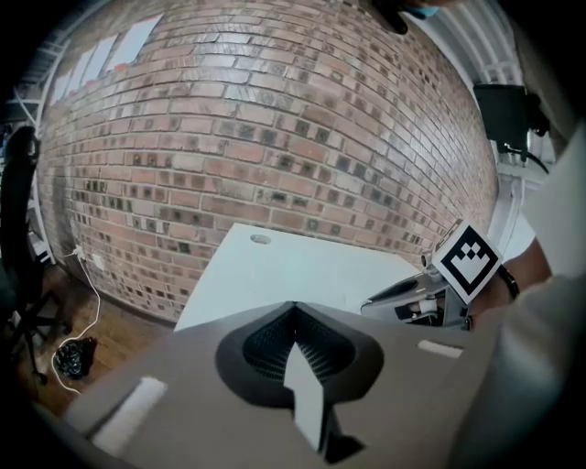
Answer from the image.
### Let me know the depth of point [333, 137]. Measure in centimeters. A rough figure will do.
39

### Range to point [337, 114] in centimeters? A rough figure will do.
36

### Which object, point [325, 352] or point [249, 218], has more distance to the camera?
point [249, 218]

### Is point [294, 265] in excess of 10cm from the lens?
Yes.

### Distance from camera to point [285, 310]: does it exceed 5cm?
Yes.

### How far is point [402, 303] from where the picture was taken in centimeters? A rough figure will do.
14

